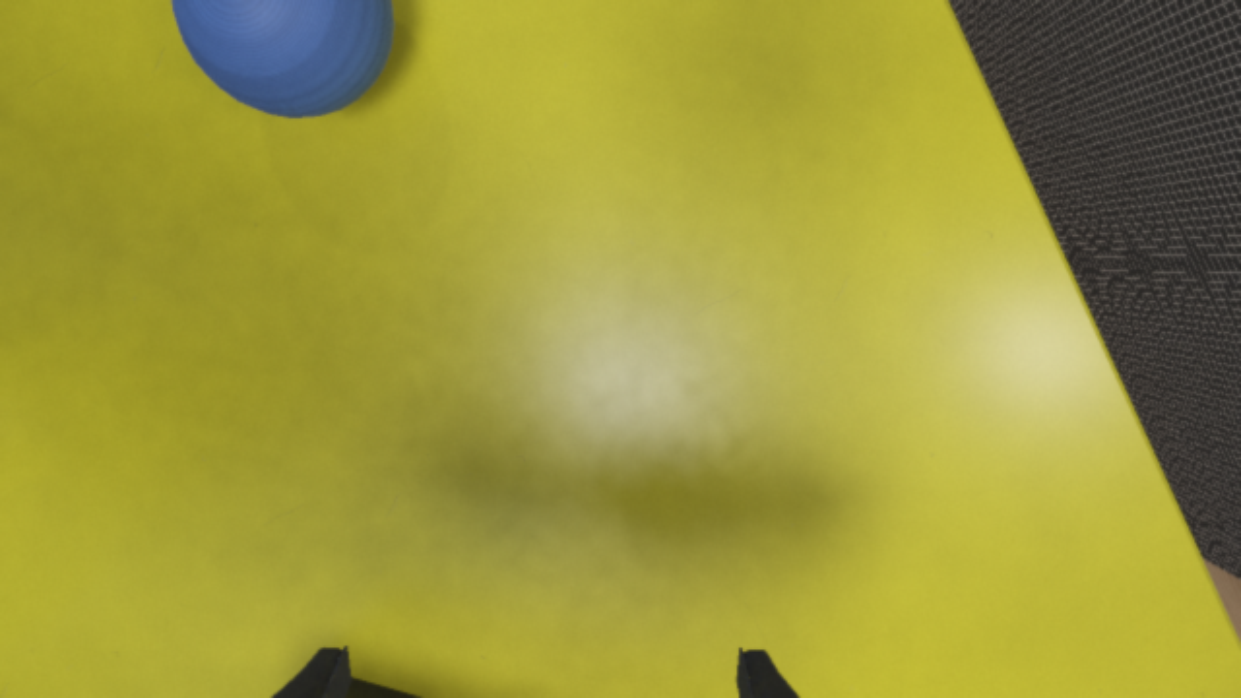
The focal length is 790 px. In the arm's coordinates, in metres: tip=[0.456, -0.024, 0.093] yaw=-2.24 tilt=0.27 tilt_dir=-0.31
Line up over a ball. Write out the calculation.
Ball: pixel (289, 51)
Going straight down, the gripper lands at: (593, 517)
Error right in the image: about -0.073 m
Error up in the image: about 0.136 m
Image right, in the arm's axes = (cos(yaw), sin(yaw)) = (cos(-2.24), sin(-2.24)) = (-0.620, -0.784)
Image up, in the arm's axes = (-sin(yaw), cos(yaw)) = (0.784, -0.620)
Move = error right * image right + error up * image up = -0.073 * (-0.620, -0.784) + 0.136 * (0.784, -0.620) = (0.152, -0.027) m
Target = tip + move = (0.456, -0.024) + (0.152, -0.027) = (0.608, -0.051) m
Distance to move = sqrt(0.152^2 + (-0.027)^2) = 0.154 m
Already lined up (within 0.02 m)? 0.154 >= 0.02, so no
